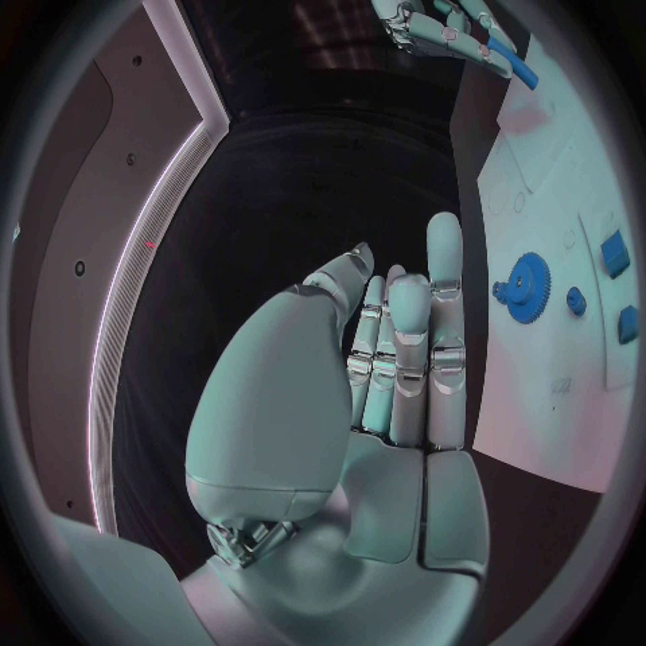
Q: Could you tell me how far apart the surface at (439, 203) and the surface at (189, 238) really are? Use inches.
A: 50.0
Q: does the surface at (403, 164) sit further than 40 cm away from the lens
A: yes
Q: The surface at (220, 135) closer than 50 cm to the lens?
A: no
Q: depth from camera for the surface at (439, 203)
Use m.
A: 0.575
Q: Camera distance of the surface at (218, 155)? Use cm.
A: 99.0
